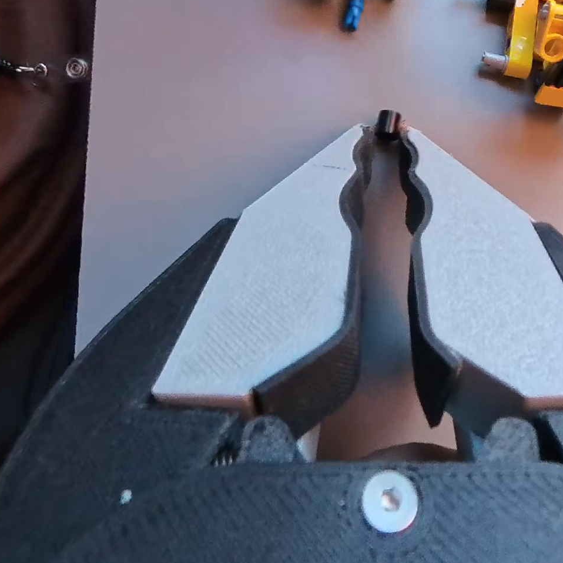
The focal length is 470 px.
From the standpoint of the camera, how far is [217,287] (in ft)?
0.285

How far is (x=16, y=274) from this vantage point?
0.265 meters

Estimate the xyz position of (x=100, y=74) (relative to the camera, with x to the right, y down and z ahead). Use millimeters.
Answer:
(-57, -69, 158)

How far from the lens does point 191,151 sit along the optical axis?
0.154 meters

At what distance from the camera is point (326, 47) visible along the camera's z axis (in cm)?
14.8

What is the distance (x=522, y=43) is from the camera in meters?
0.131

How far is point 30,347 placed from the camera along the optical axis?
0.939 feet

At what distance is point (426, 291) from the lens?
0.078 m

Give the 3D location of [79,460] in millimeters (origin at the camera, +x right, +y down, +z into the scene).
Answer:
(-22, 19, 69)

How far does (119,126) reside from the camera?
157mm

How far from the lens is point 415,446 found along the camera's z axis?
0.143 metres
